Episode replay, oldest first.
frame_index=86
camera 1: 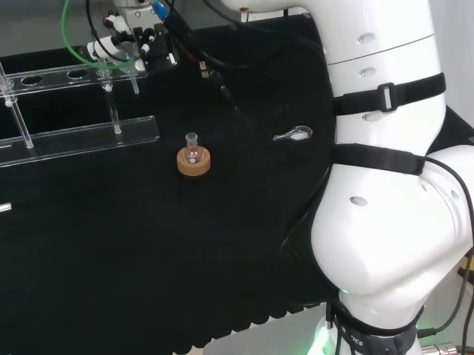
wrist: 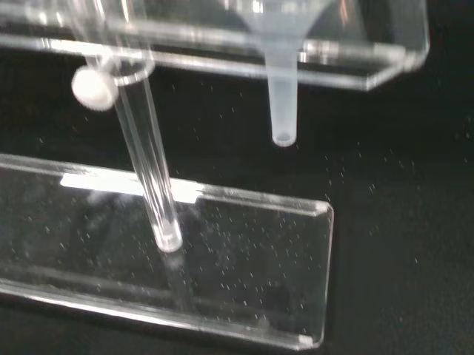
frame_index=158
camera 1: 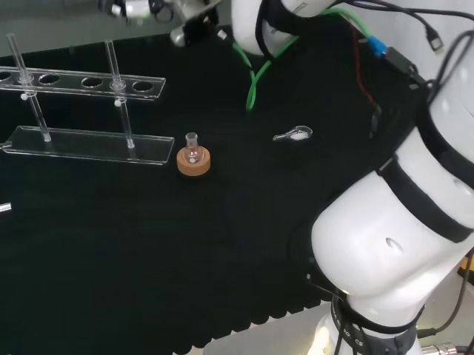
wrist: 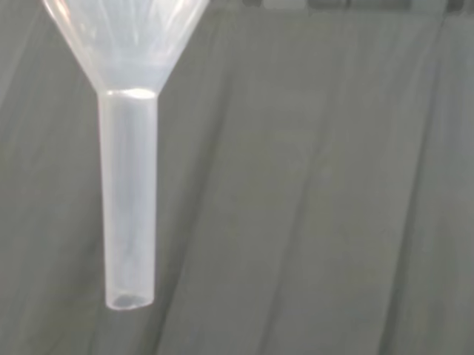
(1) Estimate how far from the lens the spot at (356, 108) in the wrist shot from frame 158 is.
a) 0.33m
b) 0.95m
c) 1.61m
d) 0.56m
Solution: b) 0.95m
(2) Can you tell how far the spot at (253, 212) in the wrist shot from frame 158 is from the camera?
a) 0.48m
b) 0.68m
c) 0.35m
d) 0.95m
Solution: d) 0.95m
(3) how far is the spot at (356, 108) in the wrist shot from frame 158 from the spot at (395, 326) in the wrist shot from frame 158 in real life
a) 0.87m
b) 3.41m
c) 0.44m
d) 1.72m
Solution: c) 0.44m
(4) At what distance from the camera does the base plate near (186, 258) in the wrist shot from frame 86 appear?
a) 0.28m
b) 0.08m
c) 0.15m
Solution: a) 0.28m
